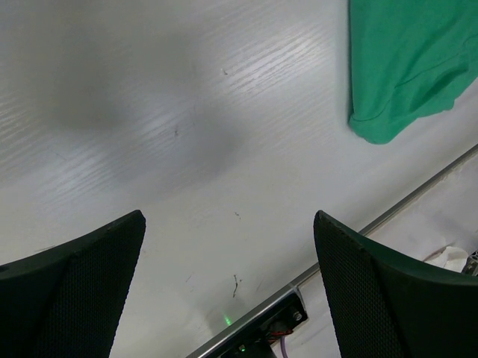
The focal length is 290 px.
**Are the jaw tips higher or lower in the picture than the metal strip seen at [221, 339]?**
In the picture, the jaw tips appear higher than the metal strip seen at [221, 339].

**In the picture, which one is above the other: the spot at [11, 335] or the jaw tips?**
In the picture, the jaw tips are above the spot at [11, 335].

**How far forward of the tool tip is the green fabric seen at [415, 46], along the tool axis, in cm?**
The green fabric seen at [415, 46] is 17.2 centimeters ahead.

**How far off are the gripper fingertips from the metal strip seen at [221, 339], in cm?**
29.3 centimeters.

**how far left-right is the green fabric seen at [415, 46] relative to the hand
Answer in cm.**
Approximately 15.9 centimeters right.

